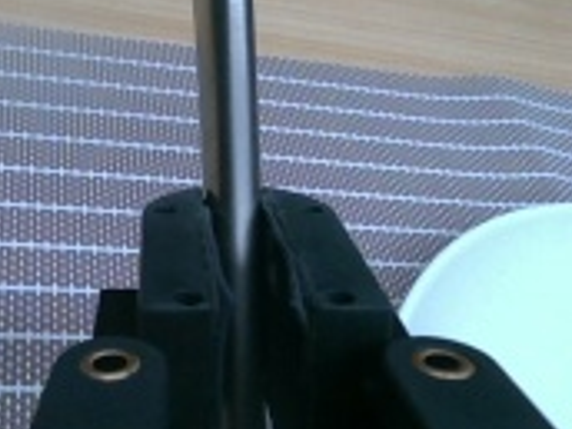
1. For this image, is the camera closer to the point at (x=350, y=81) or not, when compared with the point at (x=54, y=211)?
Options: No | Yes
No
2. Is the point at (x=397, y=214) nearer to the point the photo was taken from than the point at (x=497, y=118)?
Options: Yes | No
Yes
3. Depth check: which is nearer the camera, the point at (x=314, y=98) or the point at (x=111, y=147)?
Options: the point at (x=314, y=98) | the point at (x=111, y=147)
the point at (x=111, y=147)
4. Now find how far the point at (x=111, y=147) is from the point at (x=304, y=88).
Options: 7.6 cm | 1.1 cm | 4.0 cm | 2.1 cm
7.6 cm
